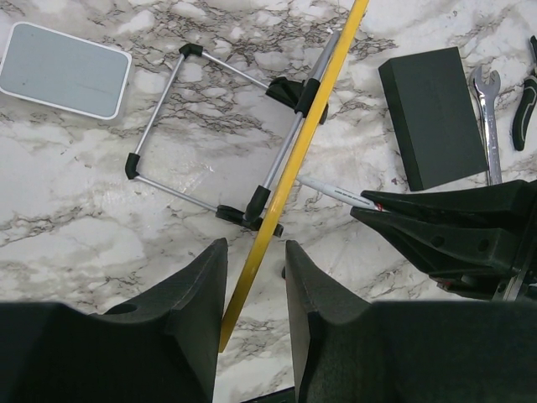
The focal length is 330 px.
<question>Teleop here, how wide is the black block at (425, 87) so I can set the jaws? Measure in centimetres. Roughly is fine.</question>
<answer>10 centimetres.</answer>
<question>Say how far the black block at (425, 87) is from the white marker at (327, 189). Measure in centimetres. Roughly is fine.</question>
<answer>21 centimetres.</answer>
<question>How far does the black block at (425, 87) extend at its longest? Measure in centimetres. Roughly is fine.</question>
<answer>15 centimetres.</answer>
